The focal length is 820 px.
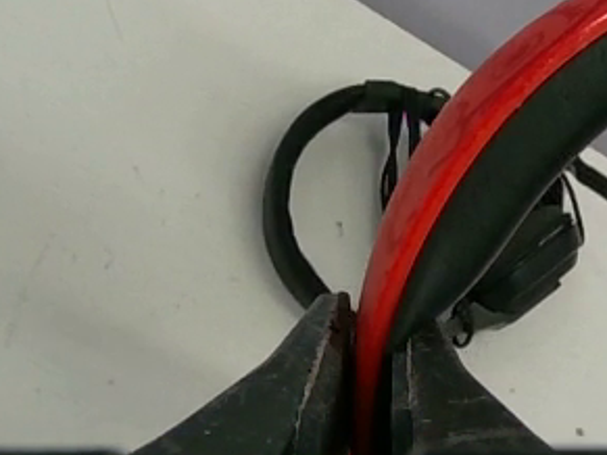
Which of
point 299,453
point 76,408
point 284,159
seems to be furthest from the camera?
point 284,159

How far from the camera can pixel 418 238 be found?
0.11 m

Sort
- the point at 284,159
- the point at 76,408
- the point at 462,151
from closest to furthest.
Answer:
the point at 462,151, the point at 76,408, the point at 284,159

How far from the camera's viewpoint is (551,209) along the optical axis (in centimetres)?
47.9

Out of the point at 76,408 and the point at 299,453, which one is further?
the point at 76,408

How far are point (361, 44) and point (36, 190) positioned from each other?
24.0 centimetres

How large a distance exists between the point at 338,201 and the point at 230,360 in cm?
12.4

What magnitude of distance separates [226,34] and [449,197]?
449 mm

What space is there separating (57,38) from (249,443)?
18.00 inches

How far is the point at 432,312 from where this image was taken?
0.385 feet

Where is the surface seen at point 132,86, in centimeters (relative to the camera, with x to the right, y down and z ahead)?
(-10.0, -8.4, 50.2)

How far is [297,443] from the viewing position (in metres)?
0.08

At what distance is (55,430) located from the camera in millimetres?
420

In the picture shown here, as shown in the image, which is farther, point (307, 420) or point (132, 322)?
point (132, 322)

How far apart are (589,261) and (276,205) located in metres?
0.24

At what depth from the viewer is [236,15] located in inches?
21.50

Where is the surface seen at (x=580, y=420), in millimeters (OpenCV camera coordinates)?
(183, 127, 521)

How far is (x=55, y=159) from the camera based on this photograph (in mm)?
471

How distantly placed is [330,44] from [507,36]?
0.416 ft

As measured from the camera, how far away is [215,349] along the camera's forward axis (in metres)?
0.46

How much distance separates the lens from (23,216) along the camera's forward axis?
45.4 centimetres

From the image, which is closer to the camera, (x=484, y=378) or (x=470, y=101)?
(x=470, y=101)

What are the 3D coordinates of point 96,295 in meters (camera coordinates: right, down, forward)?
(-0.108, 0.036, 0.451)
